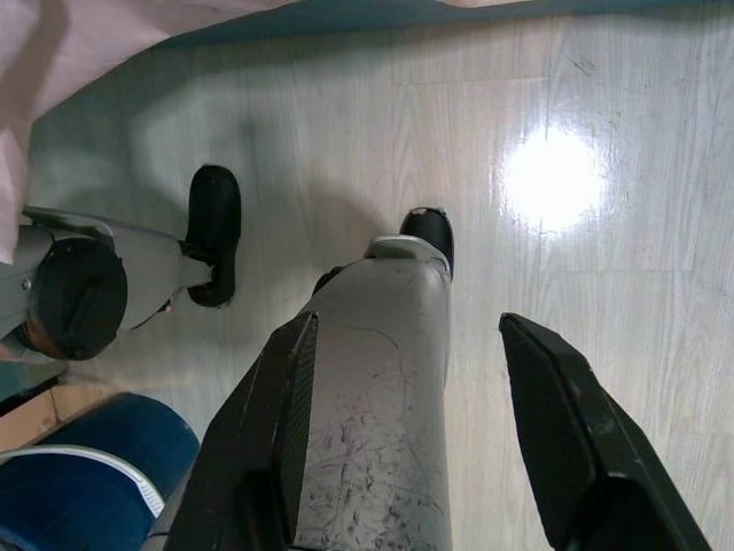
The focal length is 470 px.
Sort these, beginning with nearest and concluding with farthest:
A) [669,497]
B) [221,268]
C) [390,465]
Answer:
[669,497], [390,465], [221,268]

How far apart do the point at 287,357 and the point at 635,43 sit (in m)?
0.616

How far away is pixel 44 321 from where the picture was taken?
0.273 m

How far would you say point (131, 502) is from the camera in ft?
1.841

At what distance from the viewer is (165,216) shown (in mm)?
644

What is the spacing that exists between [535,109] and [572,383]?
54.7 centimetres

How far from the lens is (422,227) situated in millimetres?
580

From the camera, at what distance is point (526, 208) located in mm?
580

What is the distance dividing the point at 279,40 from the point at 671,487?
0.611 metres

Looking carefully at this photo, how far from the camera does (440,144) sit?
0.575 meters

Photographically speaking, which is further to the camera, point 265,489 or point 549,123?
point 549,123

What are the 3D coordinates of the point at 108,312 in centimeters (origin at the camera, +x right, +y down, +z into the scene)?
(-17.6, 3.0, 31.9)

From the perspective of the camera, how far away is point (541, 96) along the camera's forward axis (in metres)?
0.550

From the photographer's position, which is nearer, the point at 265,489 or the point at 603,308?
the point at 265,489

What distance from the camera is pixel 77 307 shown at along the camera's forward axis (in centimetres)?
29.1

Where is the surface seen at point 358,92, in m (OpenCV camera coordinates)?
(-0.006, -0.220, 0.573)

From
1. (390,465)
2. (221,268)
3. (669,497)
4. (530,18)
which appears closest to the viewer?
(669,497)

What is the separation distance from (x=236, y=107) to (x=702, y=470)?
2.620 feet

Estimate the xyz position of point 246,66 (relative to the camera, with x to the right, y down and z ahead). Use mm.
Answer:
(-148, -256, 581)

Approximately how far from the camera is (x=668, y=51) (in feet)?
1.728

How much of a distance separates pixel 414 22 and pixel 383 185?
0.191 metres

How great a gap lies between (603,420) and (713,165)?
24.57 inches

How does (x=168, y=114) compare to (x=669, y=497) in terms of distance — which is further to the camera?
(x=168, y=114)
